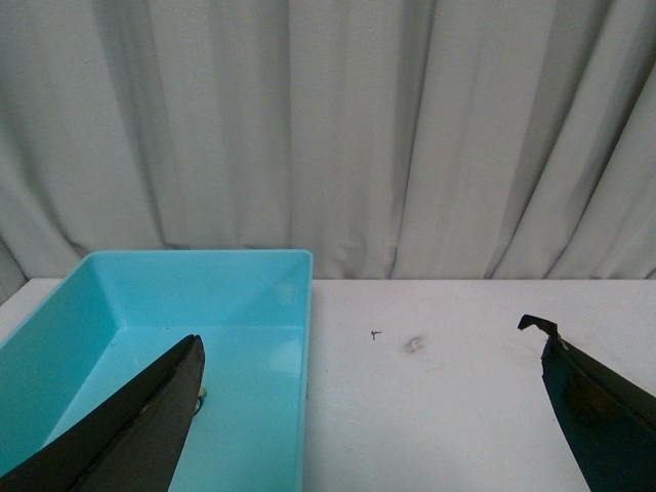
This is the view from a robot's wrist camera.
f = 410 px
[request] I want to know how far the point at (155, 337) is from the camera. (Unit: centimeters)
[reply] 47.1 cm
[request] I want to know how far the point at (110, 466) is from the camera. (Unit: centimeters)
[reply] 6.4 cm
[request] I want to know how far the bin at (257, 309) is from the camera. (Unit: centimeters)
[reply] 47.5 cm
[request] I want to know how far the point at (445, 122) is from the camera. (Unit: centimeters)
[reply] 43.1 cm
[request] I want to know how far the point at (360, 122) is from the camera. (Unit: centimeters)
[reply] 43.0 cm
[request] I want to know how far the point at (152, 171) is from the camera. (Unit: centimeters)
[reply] 46.9 cm
